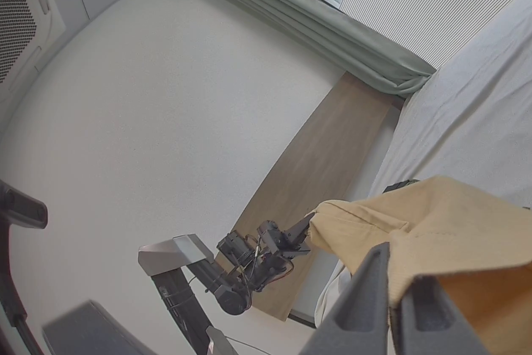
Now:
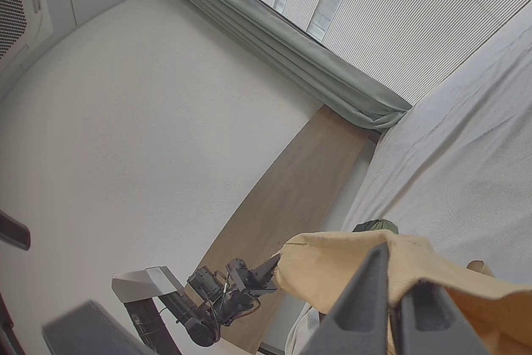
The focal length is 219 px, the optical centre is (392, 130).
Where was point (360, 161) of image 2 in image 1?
[385, 127]
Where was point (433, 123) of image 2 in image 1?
[461, 83]
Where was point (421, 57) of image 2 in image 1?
[444, 19]
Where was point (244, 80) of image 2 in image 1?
[264, 52]
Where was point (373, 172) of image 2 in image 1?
[399, 136]
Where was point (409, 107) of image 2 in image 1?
[434, 71]
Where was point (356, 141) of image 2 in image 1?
[380, 107]
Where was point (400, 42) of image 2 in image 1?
[422, 4]
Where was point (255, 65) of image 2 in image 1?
[274, 37]
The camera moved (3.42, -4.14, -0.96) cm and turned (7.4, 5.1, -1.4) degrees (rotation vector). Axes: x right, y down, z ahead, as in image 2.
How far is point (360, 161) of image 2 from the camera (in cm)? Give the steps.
Same point in image 1: (385, 127)
Lens distortion: small
Without the rotation = (385, 127) rotated by (-7.4, -5.1, 1.4) degrees = (365, 155)
Disparity in y = 155 - 161 = -6 px, too small to triangulate
Depth by eye: about 150.0 cm
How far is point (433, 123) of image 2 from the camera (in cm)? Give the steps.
Same point in image 1: (461, 83)
Lens distortion: small
Without the rotation = (461, 83) rotated by (-7.4, -5.1, 1.4) degrees = (440, 114)
Disparity in y = 114 - 123 = -9 px, too small to triangulate
Depth by eye: about 92.1 cm
